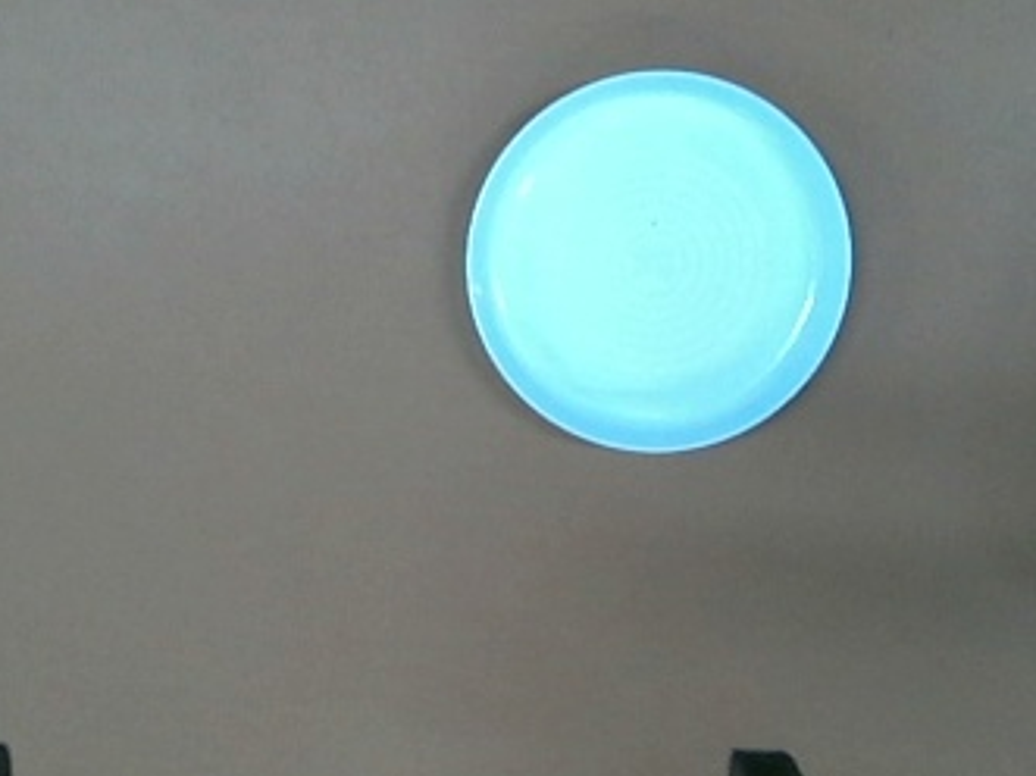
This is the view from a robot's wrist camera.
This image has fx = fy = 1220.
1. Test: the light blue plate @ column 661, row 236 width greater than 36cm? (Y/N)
N.
